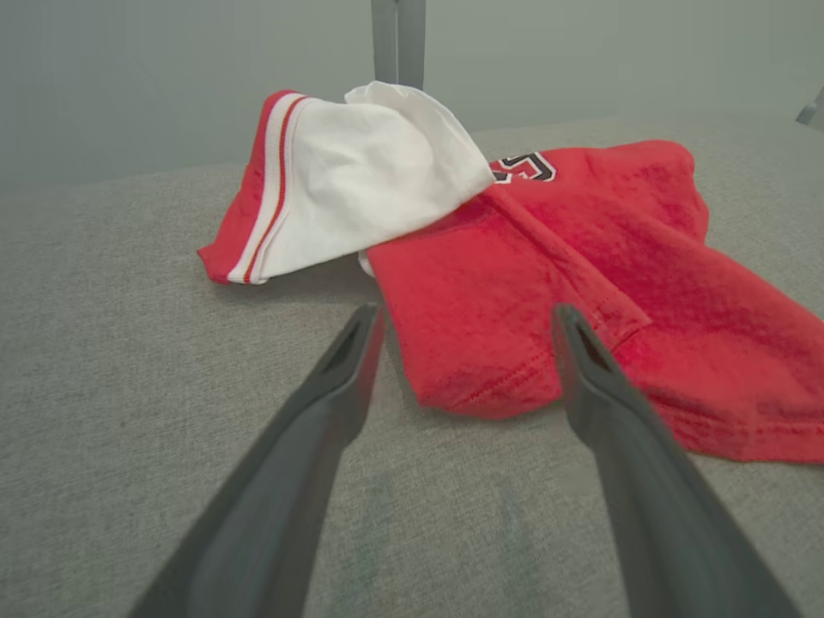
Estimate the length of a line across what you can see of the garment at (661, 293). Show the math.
Real size ≈ 20.4 cm
Edges: (375, 247), (821, 320)
Size in pixels = sqrt((821 - 375)^2 + (320 - 247)^2) = 452 px
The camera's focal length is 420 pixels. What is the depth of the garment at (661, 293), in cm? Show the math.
Depth = focal length * real size / size in pixels = 420 * 20.4 / 452 = 19.0 cm
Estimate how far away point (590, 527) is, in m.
0.157
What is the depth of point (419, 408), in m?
0.181
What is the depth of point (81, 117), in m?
0.483
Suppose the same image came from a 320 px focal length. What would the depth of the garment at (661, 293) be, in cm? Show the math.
Depth = focal length * real size / size in pixels = 320 * 20.4 / 452 = 14.4 cm
